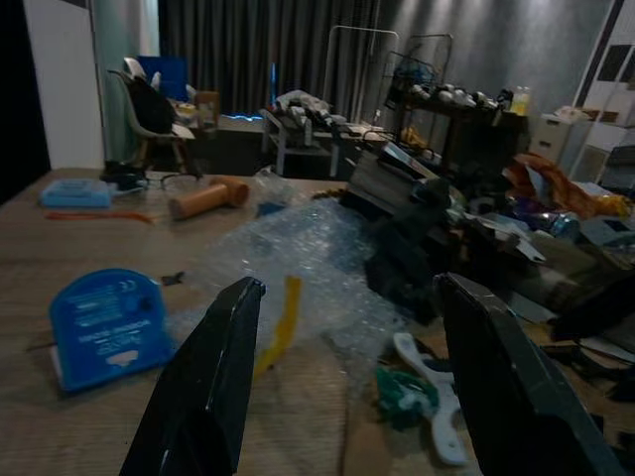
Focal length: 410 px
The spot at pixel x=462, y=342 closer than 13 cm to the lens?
Yes.
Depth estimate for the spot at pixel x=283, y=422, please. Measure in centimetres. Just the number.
25.6
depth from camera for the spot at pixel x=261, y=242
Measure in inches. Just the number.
12.7
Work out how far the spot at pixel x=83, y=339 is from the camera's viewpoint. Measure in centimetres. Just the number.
27.5
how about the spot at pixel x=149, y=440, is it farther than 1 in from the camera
Yes.
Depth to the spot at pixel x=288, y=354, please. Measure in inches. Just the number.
12.0
